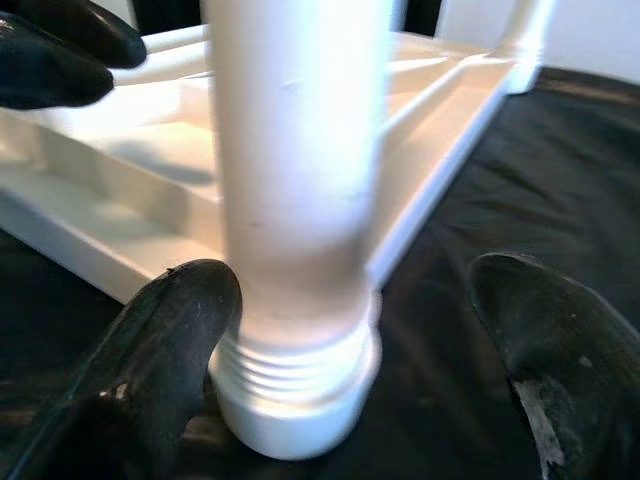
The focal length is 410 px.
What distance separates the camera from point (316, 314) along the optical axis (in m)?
0.098

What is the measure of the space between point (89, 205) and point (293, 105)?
146 millimetres

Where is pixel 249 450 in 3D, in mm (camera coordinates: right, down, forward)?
(-20, 60, 112)

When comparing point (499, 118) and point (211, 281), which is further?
point (499, 118)

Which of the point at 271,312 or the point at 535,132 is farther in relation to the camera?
the point at 535,132

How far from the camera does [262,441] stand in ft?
0.347

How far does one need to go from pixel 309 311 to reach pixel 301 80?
52 mm

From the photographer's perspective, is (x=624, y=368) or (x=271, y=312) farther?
(x=271, y=312)

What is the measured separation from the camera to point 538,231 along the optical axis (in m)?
0.232

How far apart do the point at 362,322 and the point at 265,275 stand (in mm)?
34

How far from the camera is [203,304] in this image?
7.8 cm

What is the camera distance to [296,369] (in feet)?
0.332

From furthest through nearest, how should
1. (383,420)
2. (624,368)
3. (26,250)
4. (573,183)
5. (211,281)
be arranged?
(573,183), (26,250), (383,420), (211,281), (624,368)

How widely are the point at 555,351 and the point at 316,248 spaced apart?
0.049m

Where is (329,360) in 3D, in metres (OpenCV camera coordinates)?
(0.002, 0.032, 0.104)

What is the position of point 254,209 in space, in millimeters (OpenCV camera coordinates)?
(-14, -6, 87)

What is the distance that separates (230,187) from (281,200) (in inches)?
0.51

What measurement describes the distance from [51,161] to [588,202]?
1.043 ft

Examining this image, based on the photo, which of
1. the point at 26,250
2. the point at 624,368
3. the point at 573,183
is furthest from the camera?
the point at 573,183

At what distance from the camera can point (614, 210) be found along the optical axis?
0.260m

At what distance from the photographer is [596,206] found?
10.31 inches

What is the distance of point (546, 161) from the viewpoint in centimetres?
31.5

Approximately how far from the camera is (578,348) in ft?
0.210
